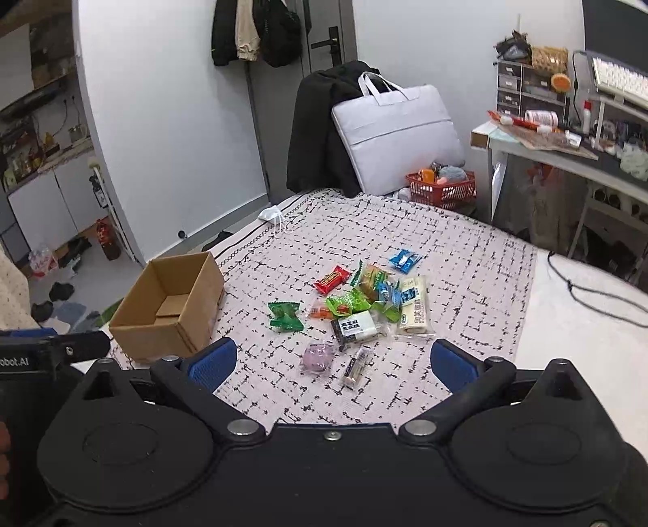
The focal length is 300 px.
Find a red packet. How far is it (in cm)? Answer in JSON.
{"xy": [340, 275], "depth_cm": 57.9}
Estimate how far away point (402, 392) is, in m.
0.377
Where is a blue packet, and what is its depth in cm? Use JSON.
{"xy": [406, 258], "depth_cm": 58.1}
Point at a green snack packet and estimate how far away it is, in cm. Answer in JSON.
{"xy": [284, 311], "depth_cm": 48.8}
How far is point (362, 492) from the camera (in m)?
0.040
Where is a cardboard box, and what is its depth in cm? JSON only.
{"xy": [167, 313], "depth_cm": 55.8}
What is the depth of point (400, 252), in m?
0.603
